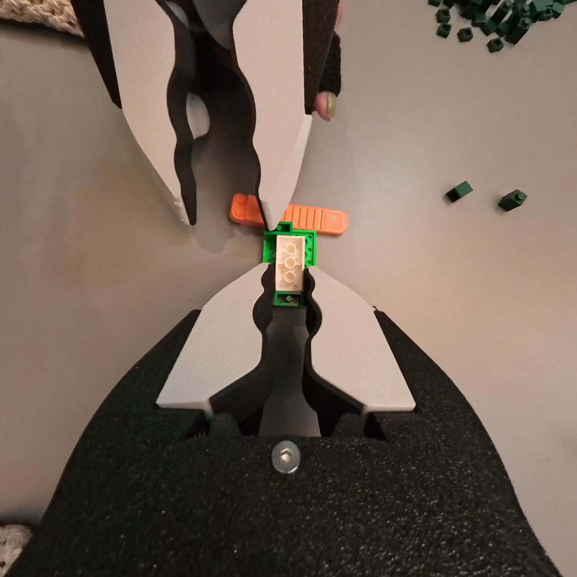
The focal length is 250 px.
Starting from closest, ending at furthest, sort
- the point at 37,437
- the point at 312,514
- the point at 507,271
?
the point at 312,514 < the point at 37,437 < the point at 507,271

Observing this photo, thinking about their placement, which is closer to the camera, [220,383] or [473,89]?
[220,383]

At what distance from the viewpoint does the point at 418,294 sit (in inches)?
6.08

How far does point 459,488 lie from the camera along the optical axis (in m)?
0.05

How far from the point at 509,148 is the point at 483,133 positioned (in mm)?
21

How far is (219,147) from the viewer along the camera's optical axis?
16.1 cm

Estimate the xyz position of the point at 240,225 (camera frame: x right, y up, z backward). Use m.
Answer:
(-0.030, 0.040, -0.156)

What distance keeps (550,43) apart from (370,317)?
265mm

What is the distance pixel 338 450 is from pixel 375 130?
0.619ft

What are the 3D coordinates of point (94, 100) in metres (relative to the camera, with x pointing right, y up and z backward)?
(-0.128, 0.125, -0.161)

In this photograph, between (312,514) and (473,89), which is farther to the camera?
(473,89)

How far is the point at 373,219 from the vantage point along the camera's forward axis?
0.522ft

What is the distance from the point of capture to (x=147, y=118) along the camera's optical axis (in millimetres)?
107

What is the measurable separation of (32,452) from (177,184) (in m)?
0.17

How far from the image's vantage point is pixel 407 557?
38mm

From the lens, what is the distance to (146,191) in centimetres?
15.6

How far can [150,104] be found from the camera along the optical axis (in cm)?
10.5

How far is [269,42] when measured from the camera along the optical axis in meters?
0.09

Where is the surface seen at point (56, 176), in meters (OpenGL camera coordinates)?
(-0.146, 0.071, -0.155)

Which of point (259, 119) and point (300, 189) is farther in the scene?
point (300, 189)

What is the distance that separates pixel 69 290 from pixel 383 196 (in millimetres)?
204

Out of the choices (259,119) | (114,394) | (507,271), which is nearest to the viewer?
(114,394)

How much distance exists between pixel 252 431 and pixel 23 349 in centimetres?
14.0
